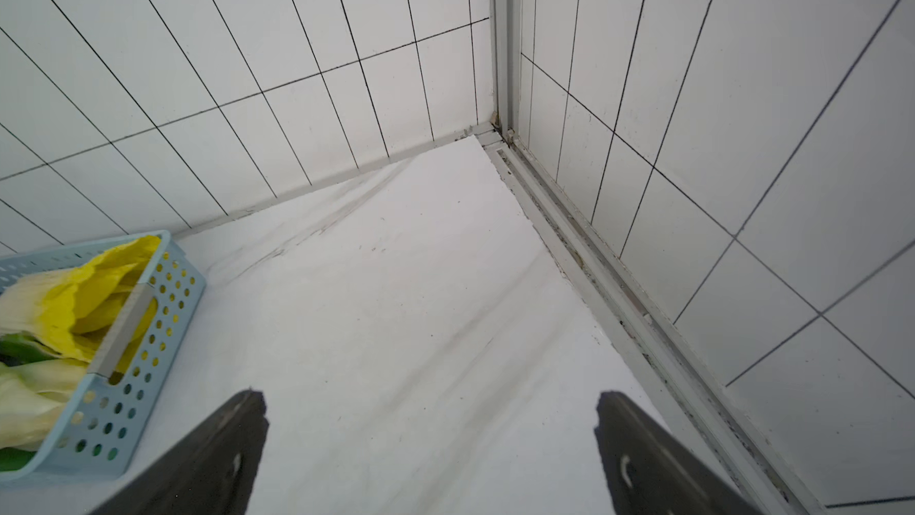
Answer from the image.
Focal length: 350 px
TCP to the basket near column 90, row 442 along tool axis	9.9 cm
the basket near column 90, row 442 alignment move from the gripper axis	26.5 cm to the left / 17.7 cm down
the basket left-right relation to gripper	left
